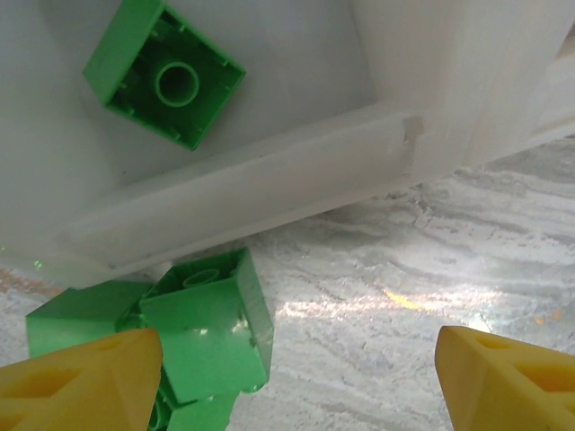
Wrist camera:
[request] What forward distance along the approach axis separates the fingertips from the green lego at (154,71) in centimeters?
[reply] 3.8 centimeters
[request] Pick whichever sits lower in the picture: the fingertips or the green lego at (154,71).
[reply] the fingertips
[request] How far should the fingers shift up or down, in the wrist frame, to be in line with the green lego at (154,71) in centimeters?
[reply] up: 6.6 centimeters
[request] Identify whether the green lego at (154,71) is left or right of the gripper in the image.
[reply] left
